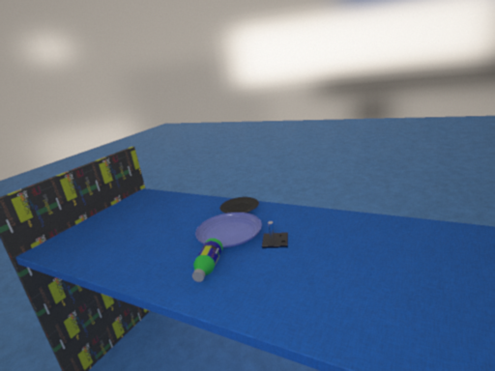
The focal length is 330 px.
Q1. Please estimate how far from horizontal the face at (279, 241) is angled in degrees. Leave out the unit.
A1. 4

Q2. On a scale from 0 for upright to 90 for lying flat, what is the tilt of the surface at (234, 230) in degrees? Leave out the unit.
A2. 90

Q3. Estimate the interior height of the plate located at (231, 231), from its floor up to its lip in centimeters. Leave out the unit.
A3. 2.2

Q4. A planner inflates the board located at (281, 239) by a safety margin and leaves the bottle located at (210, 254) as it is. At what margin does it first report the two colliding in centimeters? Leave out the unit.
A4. 11.3

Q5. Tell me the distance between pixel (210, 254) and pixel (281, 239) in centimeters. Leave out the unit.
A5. 22.9

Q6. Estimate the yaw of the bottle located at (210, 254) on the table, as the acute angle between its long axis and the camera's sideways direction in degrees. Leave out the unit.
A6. 79

